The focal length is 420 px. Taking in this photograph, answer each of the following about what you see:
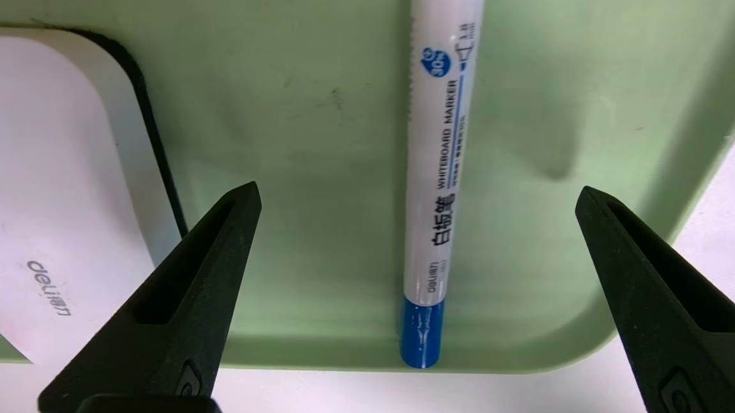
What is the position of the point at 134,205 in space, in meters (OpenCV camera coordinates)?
(-0.059, 0.000, 0.107)

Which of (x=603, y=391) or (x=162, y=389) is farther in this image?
(x=603, y=391)

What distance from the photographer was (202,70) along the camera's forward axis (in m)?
0.12

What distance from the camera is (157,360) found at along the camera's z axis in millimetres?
66

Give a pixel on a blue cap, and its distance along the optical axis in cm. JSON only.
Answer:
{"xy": [423, 333], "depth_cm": 15.4}

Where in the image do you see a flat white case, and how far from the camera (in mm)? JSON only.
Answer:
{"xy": [39, 177], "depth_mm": 101}

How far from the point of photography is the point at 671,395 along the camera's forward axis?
7.3cm

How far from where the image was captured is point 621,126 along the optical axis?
119 mm

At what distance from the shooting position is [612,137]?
0.12 m

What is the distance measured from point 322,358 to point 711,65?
16.8 cm

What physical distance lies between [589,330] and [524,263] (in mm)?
49

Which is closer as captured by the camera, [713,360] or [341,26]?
[713,360]

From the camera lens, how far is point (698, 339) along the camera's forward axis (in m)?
0.07

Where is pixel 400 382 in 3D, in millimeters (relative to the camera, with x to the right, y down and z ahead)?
(16, 85, 197)

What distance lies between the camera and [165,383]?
6.6cm

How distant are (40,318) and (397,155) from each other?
0.12 metres

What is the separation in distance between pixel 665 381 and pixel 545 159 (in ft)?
0.23

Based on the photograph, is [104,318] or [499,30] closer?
[499,30]

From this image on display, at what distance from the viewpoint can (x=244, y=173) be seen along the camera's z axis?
0.13 m
